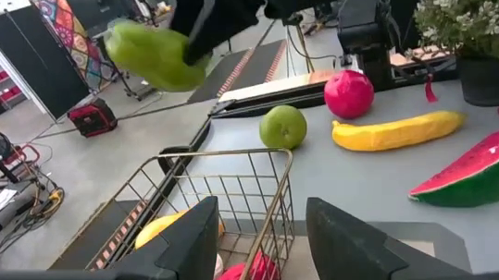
In a mirror-image copy of this photo, is the bushy potted plant to the left or right of the yellow fruit at (392,135)?
A: left
B: right
A
Which direction, right or left as seen in the image, should the yellow fruit at (392,135) be nudged to get it farther from the bushy potted plant?
A: left
B: right
A
